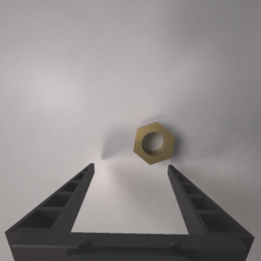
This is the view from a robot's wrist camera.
Which sits in front relative to the camera, the nut at pixel x=158, y=153 or the spot at x=19, y=162? -> nut at pixel x=158, y=153
How far is it from the spot at x=26, y=23 over to the nut at pixel x=158, y=153? Answer in inches. -> 6.8
Compared with the spot at x=24, y=256, is the spot at x=26, y=23 farther from the camera? (Y/N) -> Y
